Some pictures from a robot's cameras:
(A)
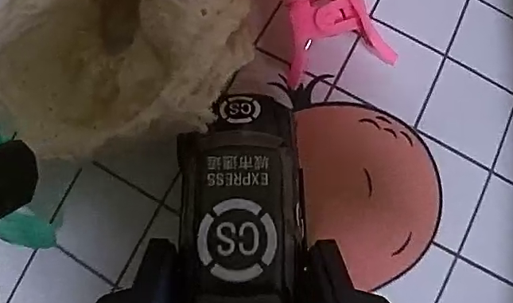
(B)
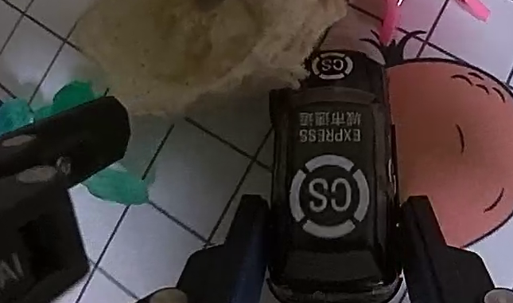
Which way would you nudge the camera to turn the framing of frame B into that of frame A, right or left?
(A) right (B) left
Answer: (A) right
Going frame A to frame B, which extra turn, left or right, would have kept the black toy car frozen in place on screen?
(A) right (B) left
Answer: (A) right
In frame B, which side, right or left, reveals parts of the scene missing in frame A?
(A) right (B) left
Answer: (B) left
